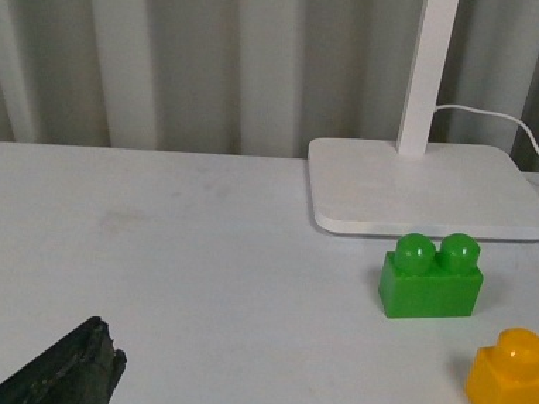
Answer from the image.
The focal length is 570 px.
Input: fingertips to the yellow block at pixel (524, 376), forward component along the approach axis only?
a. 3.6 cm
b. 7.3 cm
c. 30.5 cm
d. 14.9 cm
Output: d
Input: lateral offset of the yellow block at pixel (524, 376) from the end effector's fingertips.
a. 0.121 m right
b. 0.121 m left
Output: a
